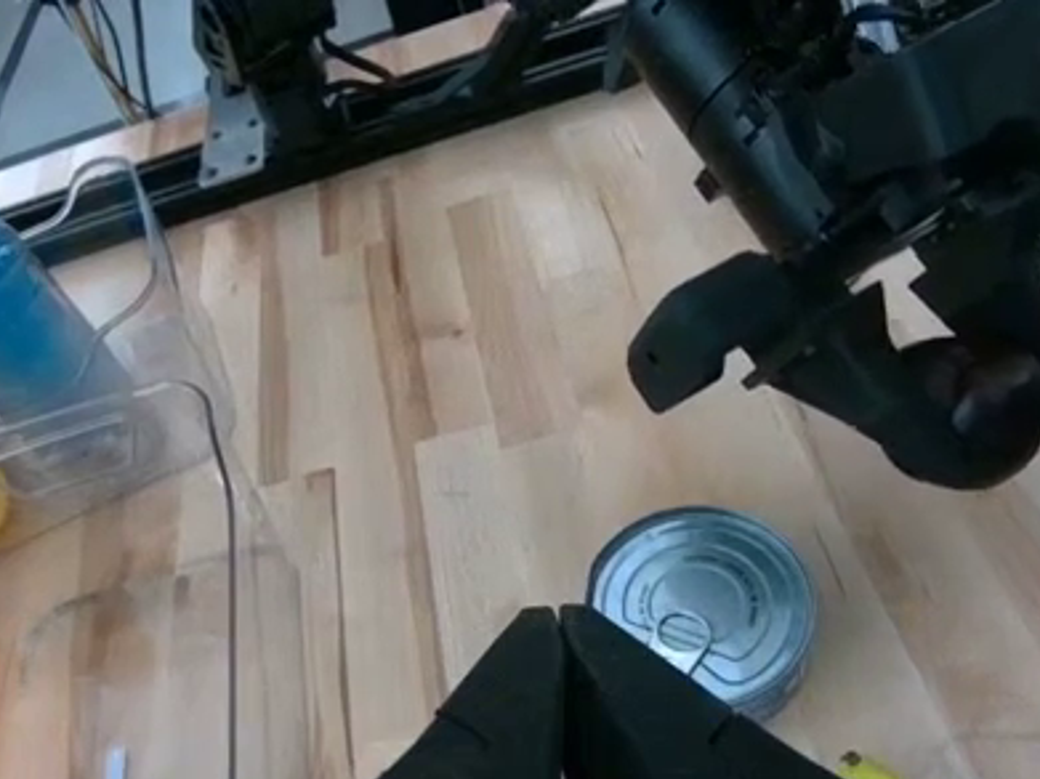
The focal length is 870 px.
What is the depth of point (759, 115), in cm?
28.7
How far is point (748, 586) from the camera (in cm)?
32.3
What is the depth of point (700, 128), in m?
0.304
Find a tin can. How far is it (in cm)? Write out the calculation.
Pixel: (700, 607)
Edges: (626, 528), (808, 659)
Size in pixels = √((808 − 626)² + (659 − 528)²) = 224 px
Physical size ≈ 8.4 cm
Distance = focal length × physical size / size in pixels = 870 × 8.4 / 224 = 32.6 cm
